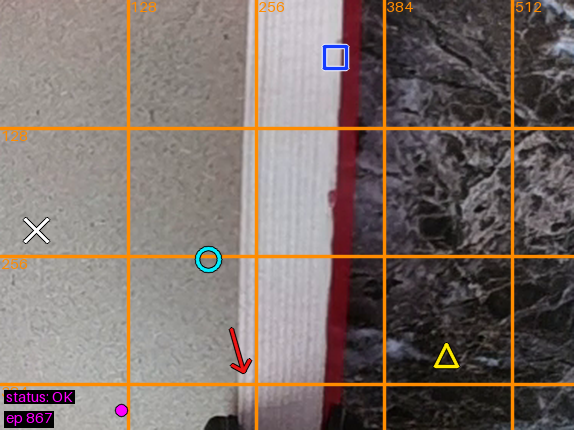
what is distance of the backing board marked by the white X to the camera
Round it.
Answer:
12 centimeters.
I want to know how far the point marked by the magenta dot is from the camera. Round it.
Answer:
12 centimeters.
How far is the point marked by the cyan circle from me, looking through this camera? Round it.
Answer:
11 centimeters.
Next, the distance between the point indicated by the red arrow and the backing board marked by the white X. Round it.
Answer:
6 centimeters.
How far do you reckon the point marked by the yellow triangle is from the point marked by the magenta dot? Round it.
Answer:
8 centimeters.
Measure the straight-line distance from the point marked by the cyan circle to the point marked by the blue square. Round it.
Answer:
5 centimeters.
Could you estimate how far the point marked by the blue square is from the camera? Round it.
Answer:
9 centimeters.
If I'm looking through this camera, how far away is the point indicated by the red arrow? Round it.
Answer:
10 centimeters.
